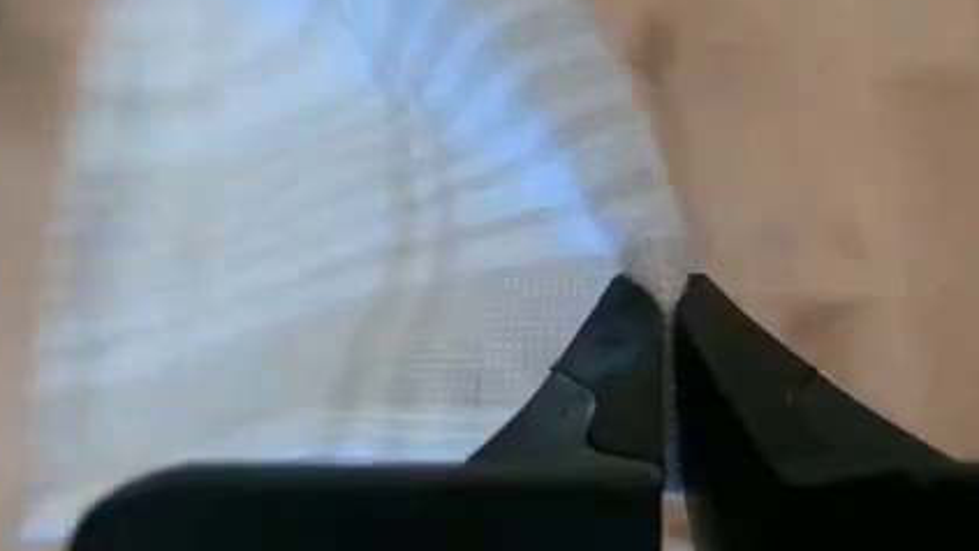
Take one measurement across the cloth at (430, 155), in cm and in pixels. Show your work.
Physical size ≈ 22.8 cm
Edges: (72, 155), (656, 155)
Size in pixels = 656 - 72 = 584 px
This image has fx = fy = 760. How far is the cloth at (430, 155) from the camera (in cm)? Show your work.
Distance from the camera = focal length * physical size / size in pixels = 760 * 22.8 / 584 = 29.7 cm
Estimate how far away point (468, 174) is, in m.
0.27
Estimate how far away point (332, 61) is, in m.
0.29
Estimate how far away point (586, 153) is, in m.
0.27
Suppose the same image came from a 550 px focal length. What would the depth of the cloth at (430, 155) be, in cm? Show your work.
Distance from the camera = focal length * physical size / size in pixels = 550 * 22.8 / 584 = 21.5 cm
